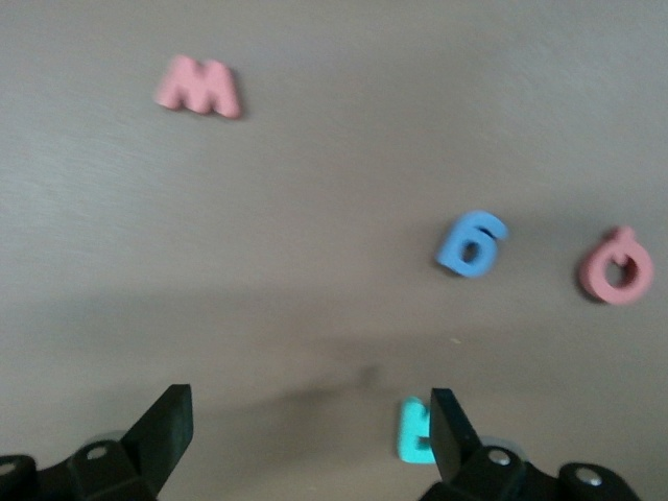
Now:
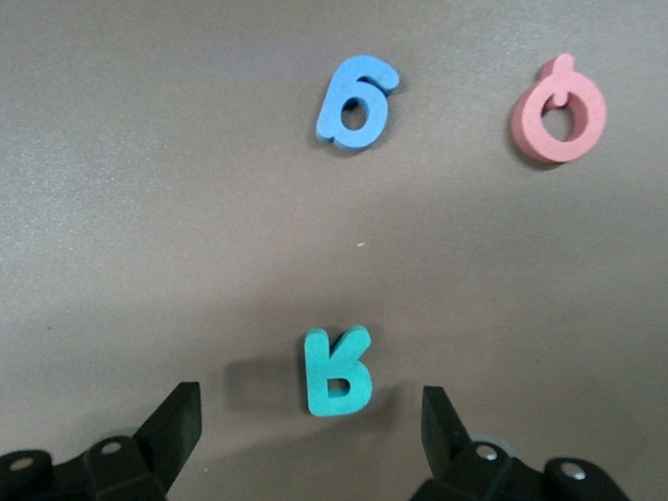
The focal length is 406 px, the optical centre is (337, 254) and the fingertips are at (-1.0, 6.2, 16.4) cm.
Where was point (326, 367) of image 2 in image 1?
[418, 427]
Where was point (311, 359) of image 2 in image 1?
[407, 418]
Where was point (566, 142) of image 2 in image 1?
[619, 289]
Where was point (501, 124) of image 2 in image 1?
[572, 268]
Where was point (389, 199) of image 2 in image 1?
[484, 312]
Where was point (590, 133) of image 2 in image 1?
[638, 287]
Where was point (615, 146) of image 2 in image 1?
[655, 296]
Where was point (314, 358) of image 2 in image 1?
[410, 418]
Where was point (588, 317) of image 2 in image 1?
[614, 414]
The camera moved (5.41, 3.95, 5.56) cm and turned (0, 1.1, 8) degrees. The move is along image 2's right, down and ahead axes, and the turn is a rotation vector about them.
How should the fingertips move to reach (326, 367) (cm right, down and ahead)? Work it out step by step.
Same point in image 1: (418, 427)
Lens distortion: small
With the camera's turn undone = (418, 427) rotated by (0, -1.1, -8) degrees = (433, 414)
Disparity in x = 433 − 326 = 107 px
Pixels from centre = 433 − 337 = 96 px
Depth = (focal length × move right − pixels from centre × move ahead) / disparity = (406 × 5.41 − 96 × 5.56) / 107 = (2196.46 − 533.76) / 107 = 1662.7 / 107 = 15.5 cm
Right of the camera = (x − centre x) × depth / focal length = (326 − 337) × 15.5 / 406 = -0.4 cm
Down from the camera = (y − centre y) × depth / focal length = (367 − 254) × 15.5 / 406 = 4.3 cm
Offset = (right, down, depth) − fingertips = (-0.4, 4.3, 15.5) − (-1.0, 6.2, 16.4) = (0.6, -1.9, -0.9) cm
Between the fingers? no
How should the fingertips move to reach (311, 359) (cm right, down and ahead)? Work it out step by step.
Same point in image 1: (407, 418)
Lens distortion: small
With the camera's turn undone = (407, 418) rotated by (0, -1.1, -8) degrees = (421, 407)
Disparity in x = 421 − 311 = 110 px
Pixels from centre = 421 − 337 = 84 px
Depth = (focal length × move right − pixels from centre × move ahead) / disparity = (406 × 5.41 − 84 × 5.56) / 110 = (2196.46 − 467.04) / 110 = 1729.42 / 110 = 15.7 cm
Right of the camera = (x − centre x) × depth / focal length = (311 − 337) × 15.7 / 406 = -1.0 cm
Down from the camera = (y − centre y) × depth / focal length = (359 − 254) × 15.7 / 406 = 4.1 cm
Offset = (right, down, depth) − fingertips = (-1.0, 4.1, 15.7) − (-1.0, 6.2, 16.4) = (0.0, -2.1, -0.7) cm
Between the fingers? no
